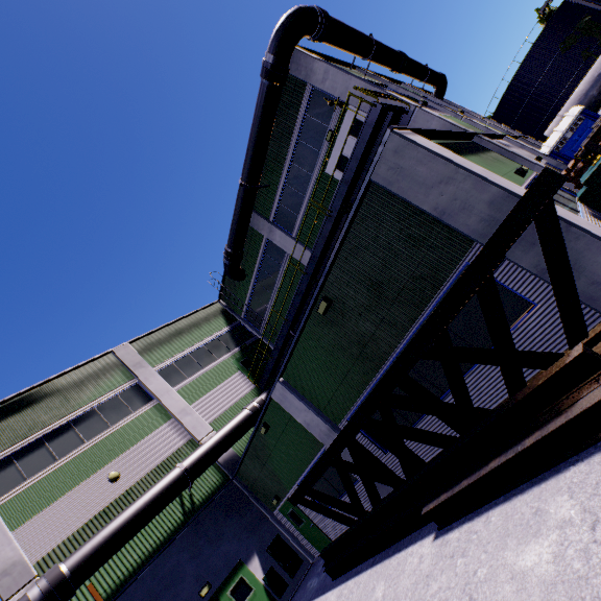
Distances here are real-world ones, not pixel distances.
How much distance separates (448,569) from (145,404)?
16.6m

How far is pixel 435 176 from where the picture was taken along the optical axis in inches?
243

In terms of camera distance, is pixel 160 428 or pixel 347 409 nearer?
pixel 347 409

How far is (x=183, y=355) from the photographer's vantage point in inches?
812

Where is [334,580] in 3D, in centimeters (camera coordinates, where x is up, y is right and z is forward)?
(-842, 103, 979)

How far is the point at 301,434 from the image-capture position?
1185cm

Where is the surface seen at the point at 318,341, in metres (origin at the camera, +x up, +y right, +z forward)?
(-1.20, 0.54, 9.70)

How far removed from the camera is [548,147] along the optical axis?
39.0 feet

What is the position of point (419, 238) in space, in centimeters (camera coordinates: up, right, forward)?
(129, 250, 695)

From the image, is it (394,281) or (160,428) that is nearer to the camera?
(394,281)

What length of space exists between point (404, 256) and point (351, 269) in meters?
1.39

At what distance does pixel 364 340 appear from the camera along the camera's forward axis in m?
8.71

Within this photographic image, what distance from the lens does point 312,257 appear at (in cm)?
1463

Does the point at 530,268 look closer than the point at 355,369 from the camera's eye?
Yes

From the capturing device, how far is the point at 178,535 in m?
13.8

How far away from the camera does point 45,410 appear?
15.9m

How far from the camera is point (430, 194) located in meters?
6.34

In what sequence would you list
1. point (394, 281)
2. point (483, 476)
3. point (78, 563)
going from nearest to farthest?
point (483, 476), point (394, 281), point (78, 563)

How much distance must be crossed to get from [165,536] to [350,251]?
14.0 m

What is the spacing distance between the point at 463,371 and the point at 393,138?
5.24 metres

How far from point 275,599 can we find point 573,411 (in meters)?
14.6

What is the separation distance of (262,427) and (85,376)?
11206 millimetres

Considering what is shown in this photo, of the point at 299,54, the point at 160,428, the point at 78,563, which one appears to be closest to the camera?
the point at 78,563
